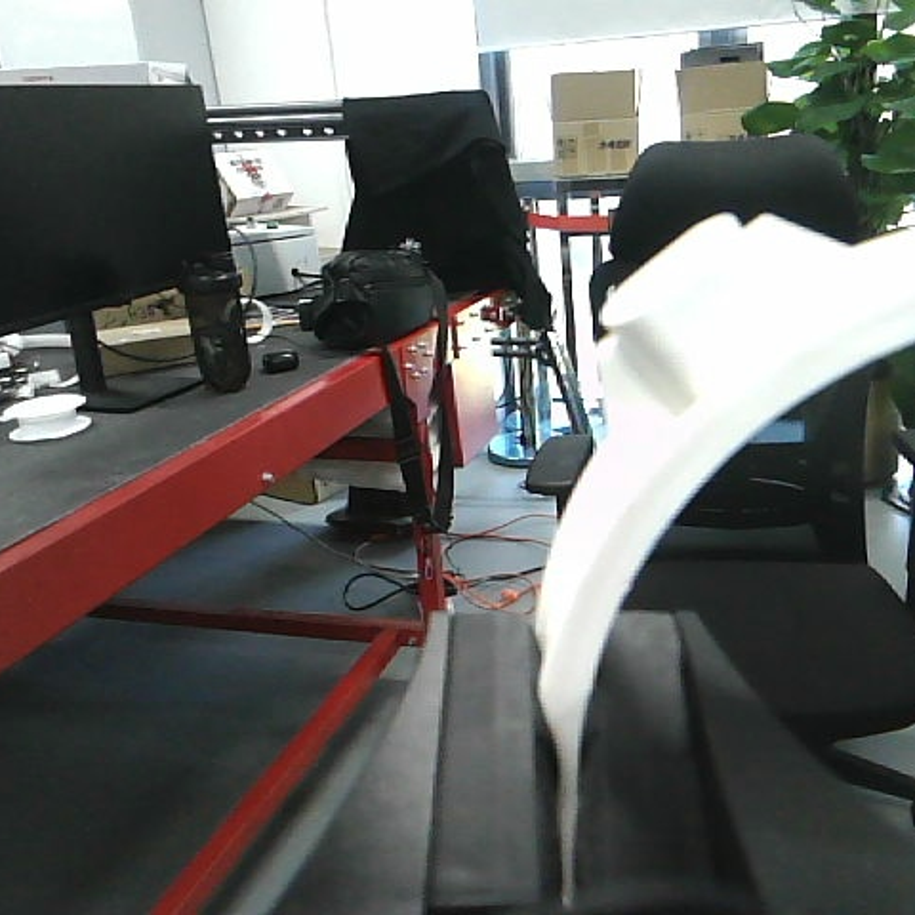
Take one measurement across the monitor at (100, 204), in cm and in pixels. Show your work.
Actual span ≈ 50.3 cm
Edge pixels: (100, 85), (102, 409)
Span in pixels = √((102 − 100)² + (409 − 85)²) = 324 px
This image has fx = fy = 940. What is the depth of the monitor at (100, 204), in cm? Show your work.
Distance from the camera = focal length × actual span ÷ span in pixels = 940 × 50.3 ÷ 324 = 145.9 cm
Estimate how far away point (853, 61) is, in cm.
260.2
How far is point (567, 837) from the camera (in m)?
0.080
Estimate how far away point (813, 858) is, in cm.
6.7
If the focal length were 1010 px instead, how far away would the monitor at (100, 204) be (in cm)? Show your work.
Distance from the camera = focal length × actual span ÷ span in pixels = 1010 × 50.3 ÷ 324 = 156.8 cm
